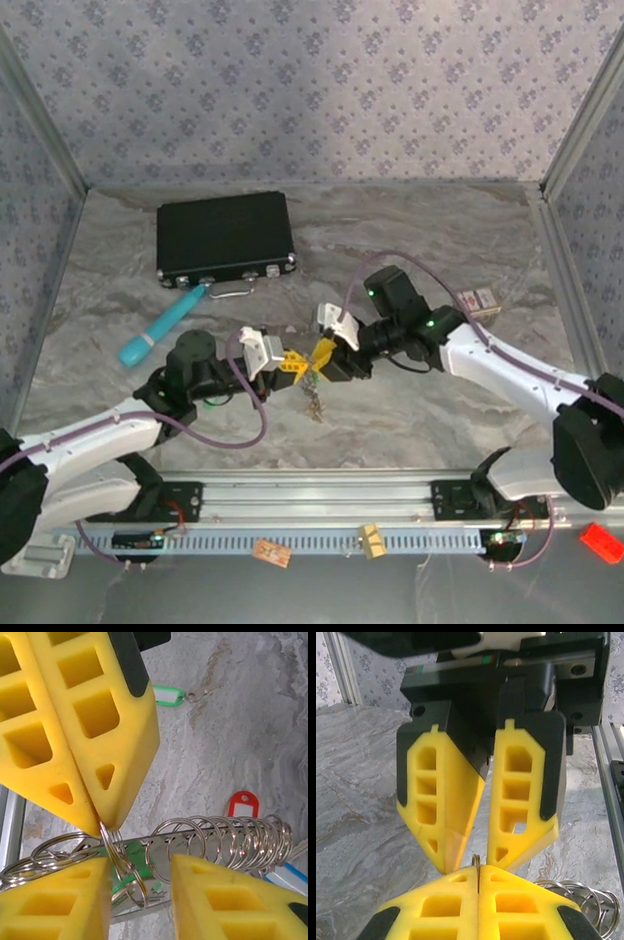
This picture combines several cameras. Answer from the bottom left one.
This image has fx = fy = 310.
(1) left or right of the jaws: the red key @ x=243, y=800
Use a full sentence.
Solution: To grasp the red key @ x=243, y=800, the jaws have to slide right.
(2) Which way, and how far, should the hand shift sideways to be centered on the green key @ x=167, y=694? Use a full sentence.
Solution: To line the gripper up with the green key @ x=167, y=694, it needs to move 3.0 cm right.
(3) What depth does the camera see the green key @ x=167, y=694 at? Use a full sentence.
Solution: From where the picture was taken, the green key @ x=167, y=694 is about 32.3 cm away.
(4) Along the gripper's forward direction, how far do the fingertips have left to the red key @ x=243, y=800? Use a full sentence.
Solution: The gripper's remaining advance to be level with the red key @ x=243, y=800 is 14.3 cm.
